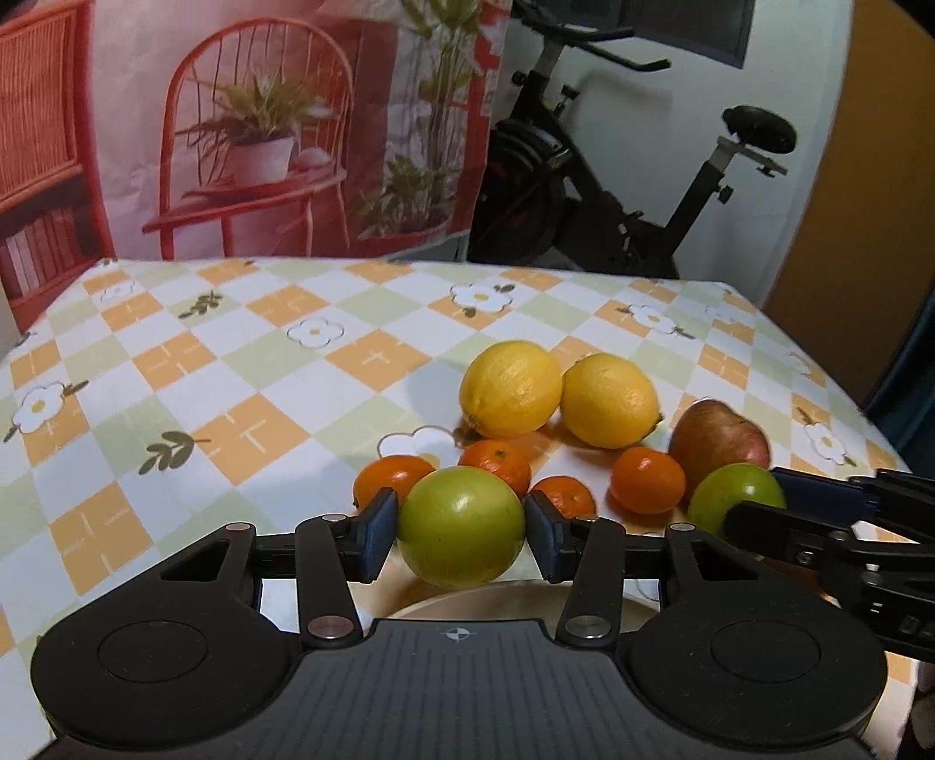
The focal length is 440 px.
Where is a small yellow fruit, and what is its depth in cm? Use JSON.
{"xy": [511, 389], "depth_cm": 23.4}
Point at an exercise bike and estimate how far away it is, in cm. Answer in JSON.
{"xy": [524, 212], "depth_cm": 128.1}
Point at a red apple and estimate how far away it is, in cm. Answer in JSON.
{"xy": [712, 437], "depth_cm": 21.0}
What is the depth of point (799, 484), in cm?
15.1
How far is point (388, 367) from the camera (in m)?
0.303
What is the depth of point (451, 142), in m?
1.046
